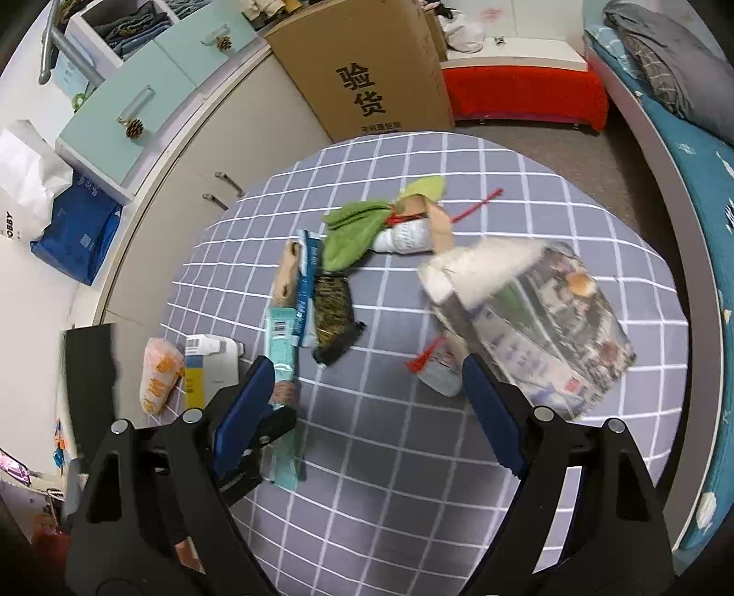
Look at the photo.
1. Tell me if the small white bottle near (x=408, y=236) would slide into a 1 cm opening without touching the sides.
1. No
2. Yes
1.
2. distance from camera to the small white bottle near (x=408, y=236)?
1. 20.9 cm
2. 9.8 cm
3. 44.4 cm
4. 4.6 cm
1.
